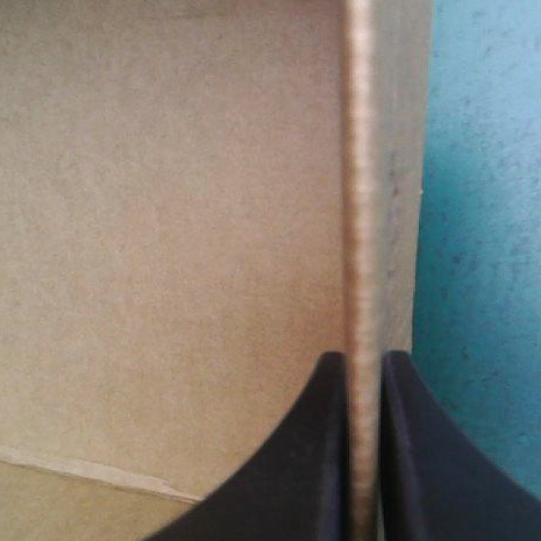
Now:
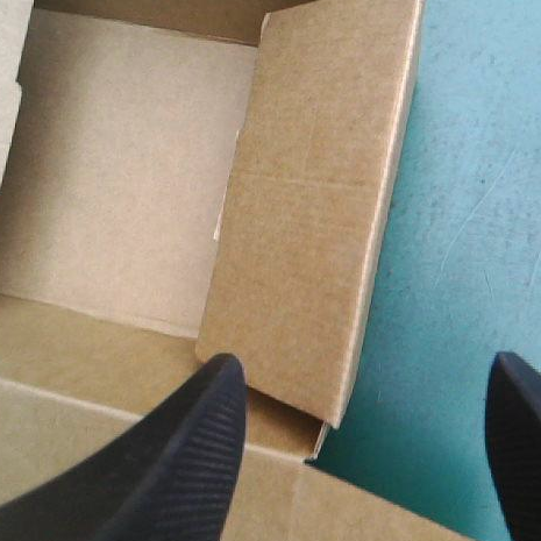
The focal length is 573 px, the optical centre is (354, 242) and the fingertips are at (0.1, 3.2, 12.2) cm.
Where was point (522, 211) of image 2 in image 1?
out of view
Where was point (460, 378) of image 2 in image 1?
out of view
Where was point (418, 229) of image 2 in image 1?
[497, 289]
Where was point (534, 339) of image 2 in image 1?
out of view
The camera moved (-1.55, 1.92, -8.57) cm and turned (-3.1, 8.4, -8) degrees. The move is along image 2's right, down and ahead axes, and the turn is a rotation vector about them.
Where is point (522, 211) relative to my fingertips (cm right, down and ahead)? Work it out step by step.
Same point in image 1: out of view, so can't triangulate
Depth by eye ≈ 31.9 cm
Right of the camera = (x - centre x) * depth / focal length = (522 - 354) * 31.9 / 573 = 9.4 cm
Down from the camera = (y - centre y) * depth / focal length = (211 - 242) * 31.9 / 573 = -1.7 cm
Offset = (right, down, depth) - fingertips = (9.4, -1.7, 31.9) - (0.1, 3.2, 12.2) = (9.3, -4.9, 19.7) cm
Would closing now pinch that exact spot? no
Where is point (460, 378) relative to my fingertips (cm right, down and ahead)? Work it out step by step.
Same point in image 1: out of view, so can't triangulate
Depth by eye ≈ 31.5 cm
Right of the camera = (x - centre x) * depth / focal length = (460 - 354) * 31.5 / 573 = 5.8 cm
Down from the camera = (y - centre y) * depth / focal length = (378 - 242) * 31.5 / 573 = 7.5 cm
Offset = (right, down, depth) - fingertips = (5.8, 7.5, 31.5) - (0.1, 3.2, 12.2) = (5.7, 4.3, 19.3) cm
Would closing now pinch that exact spot? no
